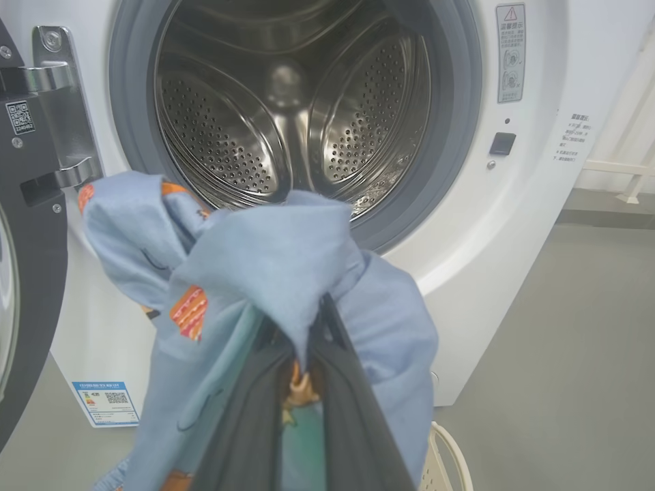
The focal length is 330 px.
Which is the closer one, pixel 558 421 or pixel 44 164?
pixel 44 164

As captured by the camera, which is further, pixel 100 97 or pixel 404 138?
pixel 404 138

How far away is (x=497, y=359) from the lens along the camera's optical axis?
0.73 m

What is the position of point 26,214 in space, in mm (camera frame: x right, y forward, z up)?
(-220, 230, 23)

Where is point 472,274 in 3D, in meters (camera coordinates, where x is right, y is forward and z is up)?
(0.178, 0.418, -0.037)

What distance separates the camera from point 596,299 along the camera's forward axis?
971 mm

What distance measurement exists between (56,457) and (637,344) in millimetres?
1231

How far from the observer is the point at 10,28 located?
0.23m

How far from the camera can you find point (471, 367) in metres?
0.53

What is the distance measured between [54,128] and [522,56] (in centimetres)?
40.3

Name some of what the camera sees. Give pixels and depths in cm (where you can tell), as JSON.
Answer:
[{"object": "steel hinge", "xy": [59, 116], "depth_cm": 25.4}, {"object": "drum", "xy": [297, 101]}]

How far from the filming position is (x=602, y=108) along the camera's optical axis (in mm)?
334

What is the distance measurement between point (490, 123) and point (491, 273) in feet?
0.59

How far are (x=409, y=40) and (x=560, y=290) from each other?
969mm

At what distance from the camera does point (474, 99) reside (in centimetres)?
32.6

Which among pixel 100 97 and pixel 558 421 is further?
pixel 558 421

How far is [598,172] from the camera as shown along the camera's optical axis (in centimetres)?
159.7

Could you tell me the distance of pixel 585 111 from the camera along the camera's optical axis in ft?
1.09
